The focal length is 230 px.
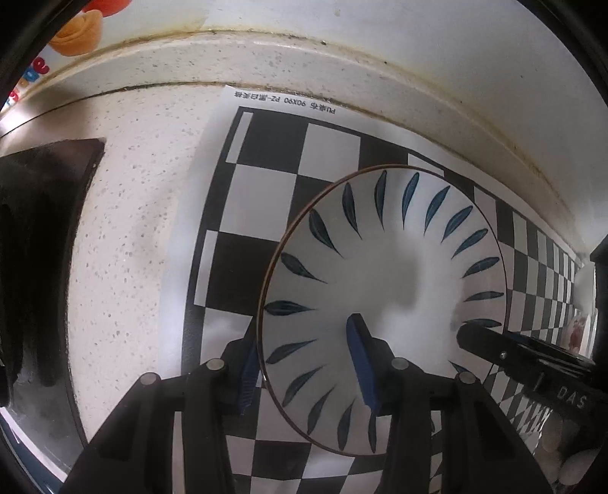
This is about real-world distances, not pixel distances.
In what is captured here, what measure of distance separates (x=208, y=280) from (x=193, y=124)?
124 mm

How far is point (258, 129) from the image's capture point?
149 millimetres

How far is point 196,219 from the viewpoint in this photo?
0.459 ft

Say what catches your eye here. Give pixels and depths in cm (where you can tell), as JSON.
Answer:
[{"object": "speckled white counter", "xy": [133, 228]}, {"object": "black-and-white checkered mat", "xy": [266, 182], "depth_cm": 14.4}]

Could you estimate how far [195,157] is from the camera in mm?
145

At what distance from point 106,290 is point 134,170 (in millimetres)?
98

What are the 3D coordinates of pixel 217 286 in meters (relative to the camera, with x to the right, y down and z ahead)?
(-0.054, 0.017, 0.137)

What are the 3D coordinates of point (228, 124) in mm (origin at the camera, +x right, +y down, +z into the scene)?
(-57, -100, 148)

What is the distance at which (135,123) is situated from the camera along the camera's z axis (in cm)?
14.0

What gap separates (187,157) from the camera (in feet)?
0.479

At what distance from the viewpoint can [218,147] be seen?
0.146 meters

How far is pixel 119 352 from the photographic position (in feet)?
0.428

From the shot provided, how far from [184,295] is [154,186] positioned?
0.086 meters

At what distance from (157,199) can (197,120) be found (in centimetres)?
7.1

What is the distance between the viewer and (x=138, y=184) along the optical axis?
14.0cm
